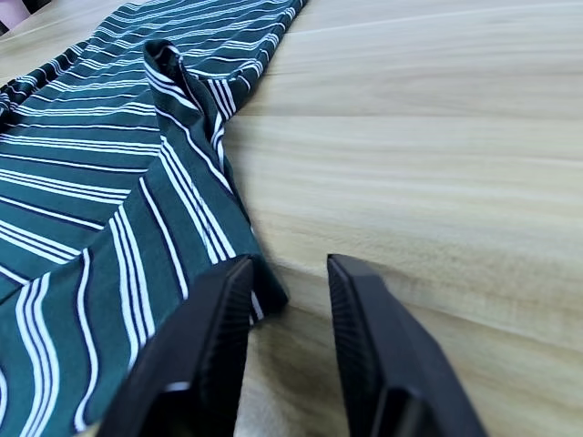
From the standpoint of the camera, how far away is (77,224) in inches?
6.21

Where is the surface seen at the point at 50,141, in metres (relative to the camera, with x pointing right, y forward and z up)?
(-0.197, 0.224, 0.077)

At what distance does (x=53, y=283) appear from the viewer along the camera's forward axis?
0.444 ft

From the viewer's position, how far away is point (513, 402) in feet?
0.241

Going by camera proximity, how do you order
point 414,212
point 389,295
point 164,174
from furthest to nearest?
point 164,174 → point 414,212 → point 389,295

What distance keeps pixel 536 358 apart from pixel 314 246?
7.7cm

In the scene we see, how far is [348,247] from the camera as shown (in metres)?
0.111

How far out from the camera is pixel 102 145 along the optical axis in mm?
194

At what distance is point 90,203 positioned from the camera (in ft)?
0.539

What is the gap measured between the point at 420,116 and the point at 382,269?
0.276ft

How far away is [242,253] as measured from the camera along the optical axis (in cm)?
11.7

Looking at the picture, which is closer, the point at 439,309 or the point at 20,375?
the point at 439,309

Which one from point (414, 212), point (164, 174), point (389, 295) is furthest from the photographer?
point (164, 174)

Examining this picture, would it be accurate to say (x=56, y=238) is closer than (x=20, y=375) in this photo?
No

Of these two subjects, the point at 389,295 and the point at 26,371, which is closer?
the point at 389,295

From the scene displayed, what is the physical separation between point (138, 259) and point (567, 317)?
0.162 metres

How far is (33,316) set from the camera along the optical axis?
0.422 ft

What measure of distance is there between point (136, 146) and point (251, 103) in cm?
8.0

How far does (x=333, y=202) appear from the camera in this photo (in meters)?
0.124

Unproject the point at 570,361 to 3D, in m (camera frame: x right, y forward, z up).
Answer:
(0.076, 0.073, -0.034)

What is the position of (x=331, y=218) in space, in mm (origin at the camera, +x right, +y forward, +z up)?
(17, 120, 8)

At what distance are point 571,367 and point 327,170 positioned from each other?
108mm
